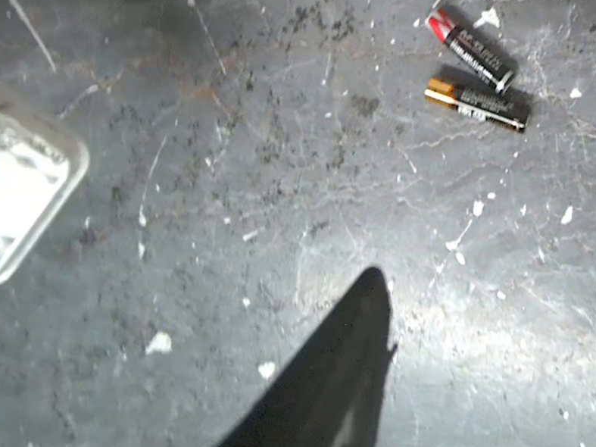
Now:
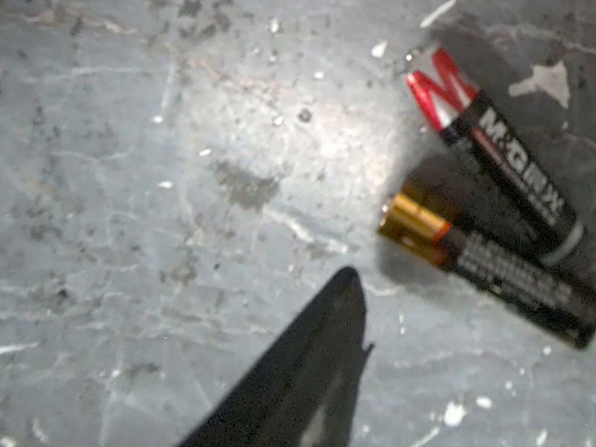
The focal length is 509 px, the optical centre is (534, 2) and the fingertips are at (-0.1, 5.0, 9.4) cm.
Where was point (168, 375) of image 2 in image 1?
[332, 227]
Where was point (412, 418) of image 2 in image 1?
[457, 217]
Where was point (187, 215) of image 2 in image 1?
[338, 128]
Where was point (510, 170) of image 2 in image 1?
[475, 51]
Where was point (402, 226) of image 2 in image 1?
[434, 99]
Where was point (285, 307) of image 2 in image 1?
[387, 166]
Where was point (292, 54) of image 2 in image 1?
[380, 34]
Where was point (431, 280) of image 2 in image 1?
[455, 131]
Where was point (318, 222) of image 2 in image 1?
[399, 114]
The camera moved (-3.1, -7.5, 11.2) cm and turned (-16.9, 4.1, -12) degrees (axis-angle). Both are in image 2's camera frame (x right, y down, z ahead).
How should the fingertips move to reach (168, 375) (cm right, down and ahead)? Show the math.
Match in image 1: (332, 227)
Lens distortion: small
Corrected for the turn = (332, 227) rotated by (16.9, -4.1, 12) degrees = (278, 22)
Disparity in y = 22 − 375 = -353 px
Pixels from centre = 22 − 2 = 20 px
Depth = (focal length × move down − pixels from centre × move ahead) ÷ disparity = (509 × (-7.5) − 20 × 11.2) ÷ (-353) = (-3817.5 − 224) ÷ (-353) = -4041.5 ÷ (-353) = 11.4 cm
Right of the camera ≈ -8.2 cm
Down from the camera ≈ 7.9 cm
Offset = (right, down, depth) − fingertips = (-8.2, 7.9, 11.4) − (-0.1, 5.0, 9.4) = (-8.1, 2.9, 2.0) cm
Would closing now pinch that exact spot? no
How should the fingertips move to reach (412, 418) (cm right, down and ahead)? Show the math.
Match in image 1: (457, 217)
Lens distortion: small
Corrected for the turn = (457, 217) rotated by (16.9, -4.1, 12) degrees = (400, 36)
Disparity in y = 36 − 418 = -382 px
Pixels from centre = 36 − 2 = 34 px
Depth = (focal length × move down − pixels from centre × move ahead) ÷ disparity = (509 × (-7.5) − 34 × 11.2) ÷ (-382) = (-3817.5 − 380.8) ÷ (-382) = -4198.3 ÷ (-382) = 11.0 cm
Right of the camera ≈ -2.6 cm
Down from the camera ≈ 8.4 cm
Offset = (right, down, depth) − fingertips = (-2.6, 8.4, 11.0) − (-0.1, 5.0, 9.4) = (-2.5, 3.4, 1.6) cm
Would closing now pinch that exact spot? no
